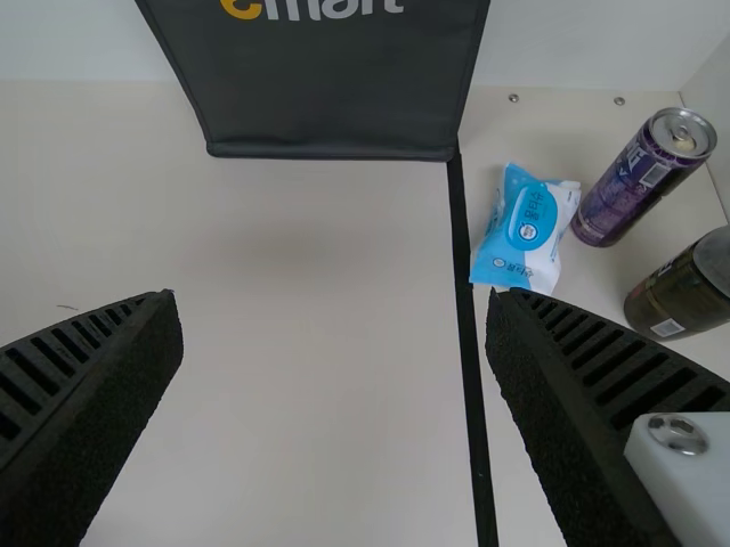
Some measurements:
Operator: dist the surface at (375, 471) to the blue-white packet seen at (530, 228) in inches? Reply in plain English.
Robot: About 10.7 inches apart.
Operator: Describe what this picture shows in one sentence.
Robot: Two black gripper fingers reach over a pale surface with a black strip, near a small blue and white packet, a purple can, a dark container and a dark bag with white and yellow lettering.
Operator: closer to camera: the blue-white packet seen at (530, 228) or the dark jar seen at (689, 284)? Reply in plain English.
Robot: The dark jar is in front.
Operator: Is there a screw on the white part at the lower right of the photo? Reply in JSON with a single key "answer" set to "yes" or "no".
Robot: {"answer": "yes"}
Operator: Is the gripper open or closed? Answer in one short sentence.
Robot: The gripper is open.
